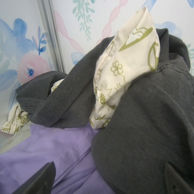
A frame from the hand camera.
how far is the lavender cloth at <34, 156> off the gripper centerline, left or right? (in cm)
11.3 cm to the left, approximately.

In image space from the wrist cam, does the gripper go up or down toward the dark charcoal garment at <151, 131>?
Nudge it up.

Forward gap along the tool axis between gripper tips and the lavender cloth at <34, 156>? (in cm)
About 5.9 cm.

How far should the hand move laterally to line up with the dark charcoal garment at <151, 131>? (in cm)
Something like 4.1 cm to the right.

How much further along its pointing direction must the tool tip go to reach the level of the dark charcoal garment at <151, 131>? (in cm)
About 2.2 cm.

